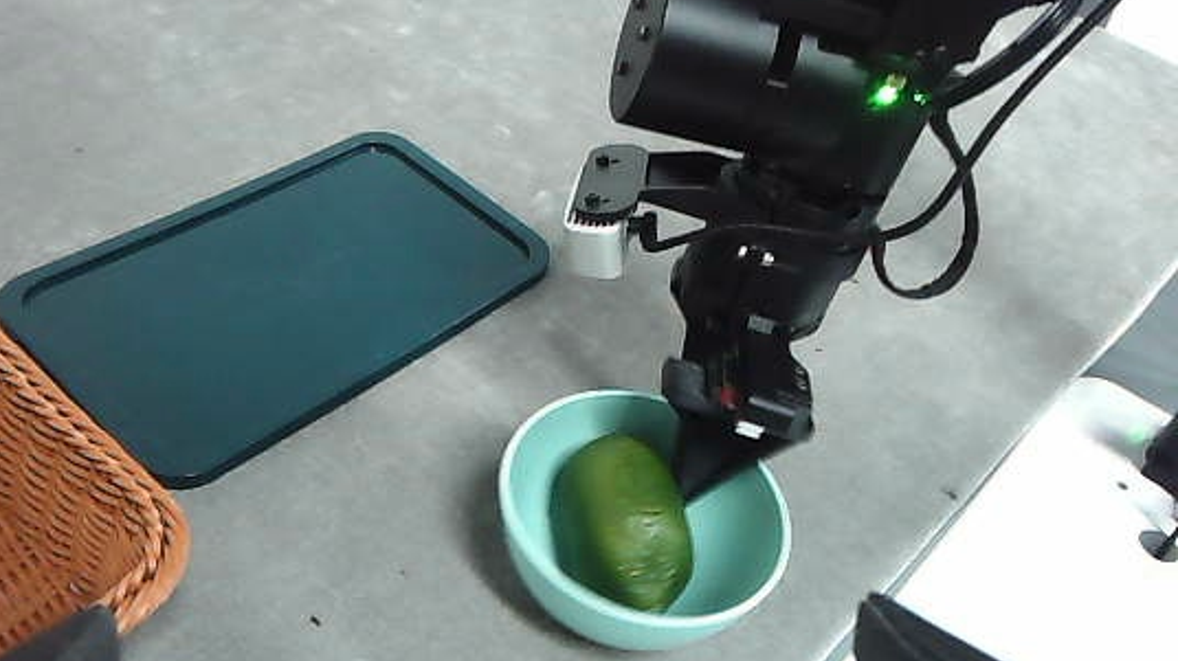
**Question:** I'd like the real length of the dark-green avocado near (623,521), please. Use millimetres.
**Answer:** 76 mm.

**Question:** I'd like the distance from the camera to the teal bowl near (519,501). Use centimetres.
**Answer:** 44.1 cm.

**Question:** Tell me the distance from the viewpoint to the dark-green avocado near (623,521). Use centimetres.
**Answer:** 40.8 cm.

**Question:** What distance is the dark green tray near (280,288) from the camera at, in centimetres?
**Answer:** 54.3 cm.

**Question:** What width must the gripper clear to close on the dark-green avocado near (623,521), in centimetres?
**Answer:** 4.5 cm.

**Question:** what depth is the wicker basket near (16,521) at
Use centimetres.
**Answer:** 41.4 cm.

